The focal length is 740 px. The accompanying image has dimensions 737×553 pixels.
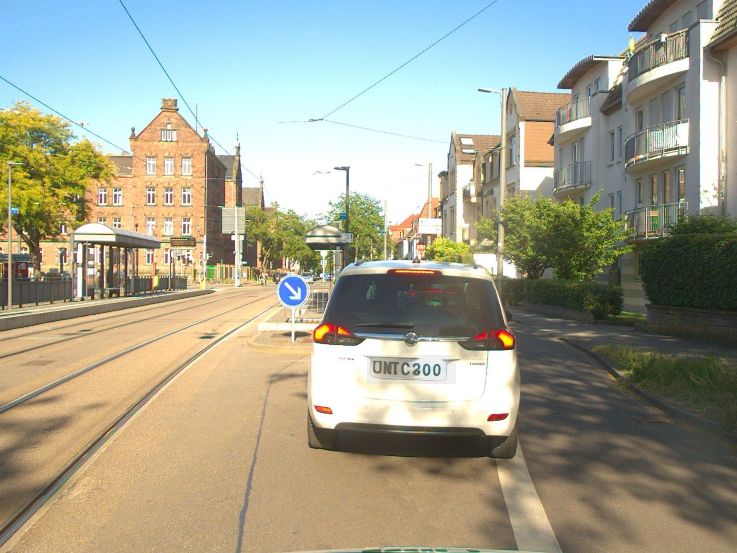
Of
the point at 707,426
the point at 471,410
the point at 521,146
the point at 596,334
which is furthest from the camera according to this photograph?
the point at 521,146

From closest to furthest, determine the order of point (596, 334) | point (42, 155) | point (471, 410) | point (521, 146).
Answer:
point (471, 410)
point (596, 334)
point (521, 146)
point (42, 155)

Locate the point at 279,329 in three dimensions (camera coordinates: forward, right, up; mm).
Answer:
(17728, -2109, -1197)

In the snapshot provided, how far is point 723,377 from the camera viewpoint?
27.1 feet

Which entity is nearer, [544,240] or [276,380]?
[276,380]

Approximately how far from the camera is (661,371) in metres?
10.4

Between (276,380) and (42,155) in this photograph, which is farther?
(42,155)

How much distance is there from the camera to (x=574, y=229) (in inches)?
1123

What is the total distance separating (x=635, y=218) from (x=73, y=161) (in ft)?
149

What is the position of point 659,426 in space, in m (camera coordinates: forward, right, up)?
(7.93, 3.13, -1.53)

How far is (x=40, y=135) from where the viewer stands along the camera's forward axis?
5632cm

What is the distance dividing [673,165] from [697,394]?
19580mm

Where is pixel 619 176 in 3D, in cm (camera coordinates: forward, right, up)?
(3298, 1122, 424)

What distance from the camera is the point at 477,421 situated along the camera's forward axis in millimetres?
5734

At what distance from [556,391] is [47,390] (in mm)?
6824

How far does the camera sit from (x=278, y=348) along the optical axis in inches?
572

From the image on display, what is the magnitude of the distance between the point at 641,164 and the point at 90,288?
23.5 meters

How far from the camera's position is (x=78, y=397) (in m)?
9.23

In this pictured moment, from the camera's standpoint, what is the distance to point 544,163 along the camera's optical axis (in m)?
49.6

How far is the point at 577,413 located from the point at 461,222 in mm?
58848

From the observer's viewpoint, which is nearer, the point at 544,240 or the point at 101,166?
the point at 544,240

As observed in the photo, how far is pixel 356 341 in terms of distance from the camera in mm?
5900

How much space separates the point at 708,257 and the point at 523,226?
18.5 metres
